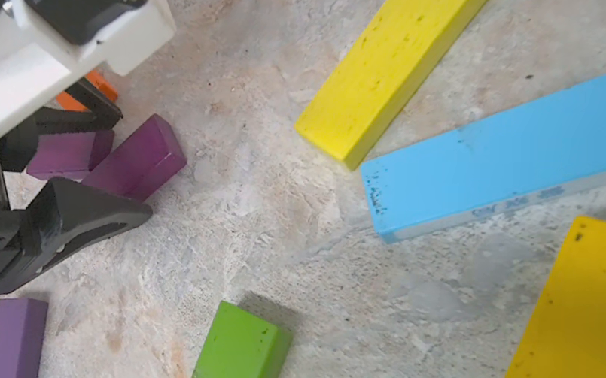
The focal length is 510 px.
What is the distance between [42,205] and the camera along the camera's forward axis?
0.647 feet

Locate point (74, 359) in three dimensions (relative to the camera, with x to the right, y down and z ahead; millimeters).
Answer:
(-123, 86, 249)

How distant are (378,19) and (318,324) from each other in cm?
11.9

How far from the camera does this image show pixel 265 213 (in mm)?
232

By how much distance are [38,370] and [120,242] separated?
8.4cm

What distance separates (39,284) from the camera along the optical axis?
0.906 feet

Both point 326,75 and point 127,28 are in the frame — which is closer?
point 127,28

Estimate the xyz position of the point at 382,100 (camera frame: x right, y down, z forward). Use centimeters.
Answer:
(2.8, -3.2, 21.2)

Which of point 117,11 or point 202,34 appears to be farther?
point 202,34

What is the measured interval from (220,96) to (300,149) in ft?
0.187

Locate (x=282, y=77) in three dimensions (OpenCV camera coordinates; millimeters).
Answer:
(-13, -50, 251)

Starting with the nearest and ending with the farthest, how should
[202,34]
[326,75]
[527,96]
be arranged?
1. [527,96]
2. [326,75]
3. [202,34]

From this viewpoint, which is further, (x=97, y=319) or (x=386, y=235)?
(x=97, y=319)

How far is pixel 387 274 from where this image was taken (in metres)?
0.205

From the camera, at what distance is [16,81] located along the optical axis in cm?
16.1

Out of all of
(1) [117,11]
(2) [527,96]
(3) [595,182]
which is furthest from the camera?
(2) [527,96]

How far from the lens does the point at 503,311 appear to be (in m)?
0.188

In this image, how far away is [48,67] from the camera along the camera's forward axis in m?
0.159

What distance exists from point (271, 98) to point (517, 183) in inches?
4.41

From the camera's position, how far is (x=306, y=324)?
210mm

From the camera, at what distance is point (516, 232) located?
19.4 cm

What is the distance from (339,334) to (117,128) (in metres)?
0.173

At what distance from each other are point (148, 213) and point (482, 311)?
0.155 metres
